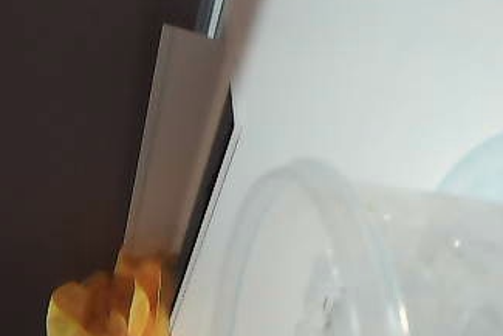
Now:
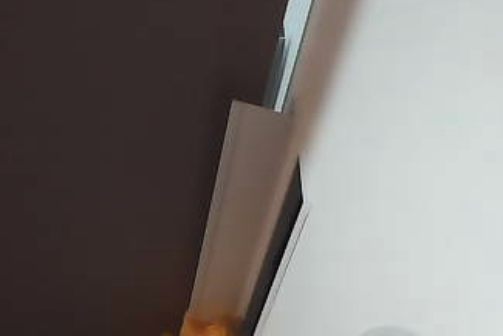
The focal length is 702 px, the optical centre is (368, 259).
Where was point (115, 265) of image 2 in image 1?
[45, 199]
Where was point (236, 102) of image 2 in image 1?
[166, 27]
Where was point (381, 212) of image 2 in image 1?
[307, 120]
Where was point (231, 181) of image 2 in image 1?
[163, 110]
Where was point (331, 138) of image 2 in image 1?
[262, 59]
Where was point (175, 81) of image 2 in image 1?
[105, 4]
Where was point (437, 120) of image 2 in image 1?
[357, 23]
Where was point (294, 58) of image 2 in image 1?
out of view
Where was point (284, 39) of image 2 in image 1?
out of view
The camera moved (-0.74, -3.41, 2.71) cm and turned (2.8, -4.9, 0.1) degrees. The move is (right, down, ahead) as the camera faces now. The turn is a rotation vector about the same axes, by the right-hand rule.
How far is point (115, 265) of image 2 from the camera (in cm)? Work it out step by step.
Same point in image 1: (45, 199)
Lens distortion: small
Without the rotation = (45, 199) rotated by (-2.8, 4.9, -0.1) degrees = (116, 235)
Parallax in y = 235 - 265 = -30 px
Pixels from centre = 235 - 259 = -24 px
Depth = (focal length * move down - pixels from centre * move ahead) / parallax = (702 * (-3.41) - (-24) * 2.71) / (-30) = (-2393.82 - (-65.04)) / (-30) = -2328.78 / (-30) = 77.6 cm
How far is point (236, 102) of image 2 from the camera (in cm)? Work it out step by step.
Same point in image 1: (166, 27)
Lens distortion: small
Without the rotation = (166, 27) rotated by (-2.8, 4.9, -0.1) degrees = (232, 69)
Parallax in y = 69 - 102 = -33 px
Pixels from centre = 69 - 259 = -190 px
Depth = (focal length * move down - pixels from centre * move ahead) / parallax = (702 * (-3.41) - (-190) * 2.71) / (-33) = (-2393.82 - (-514.9)) / (-33) = -1878.92 / (-33) = 56.9 cm
